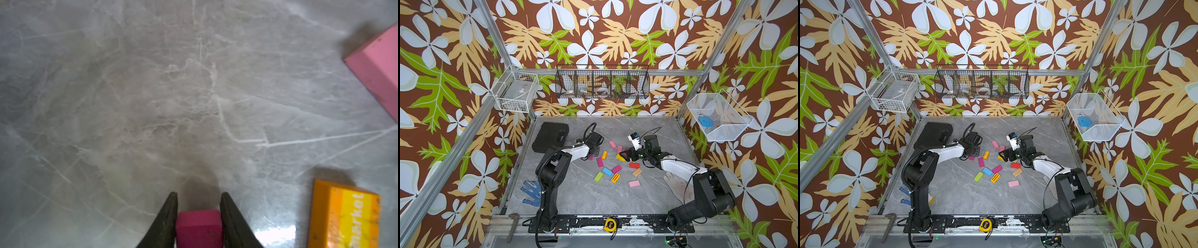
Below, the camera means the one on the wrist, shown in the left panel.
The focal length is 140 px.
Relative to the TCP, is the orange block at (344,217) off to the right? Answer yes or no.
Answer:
Yes.
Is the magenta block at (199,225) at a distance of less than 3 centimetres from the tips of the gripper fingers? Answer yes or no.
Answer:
Yes.
